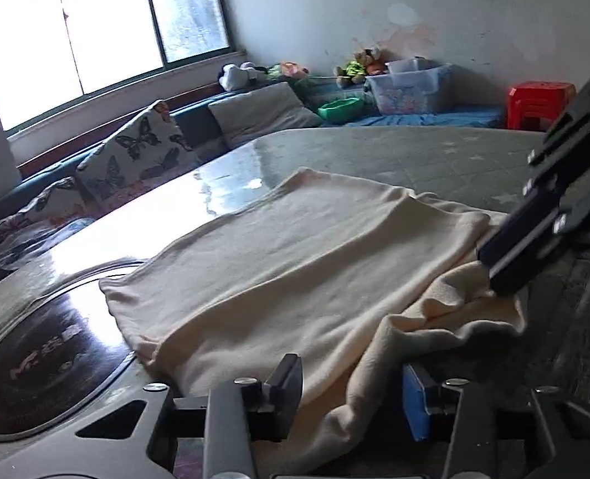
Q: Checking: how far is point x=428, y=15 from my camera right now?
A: It's 201.9 centimetres away.
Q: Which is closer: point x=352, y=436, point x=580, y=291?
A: The closer one is point x=352, y=436.
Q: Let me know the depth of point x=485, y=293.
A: That's 20.7 centimetres.
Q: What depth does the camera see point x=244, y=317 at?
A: 24.5 centimetres or so.
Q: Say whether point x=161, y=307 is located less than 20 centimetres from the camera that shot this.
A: No
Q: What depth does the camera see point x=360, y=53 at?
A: 239.6 centimetres or so.
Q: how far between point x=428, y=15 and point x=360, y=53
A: Best guess: 51.9 centimetres.
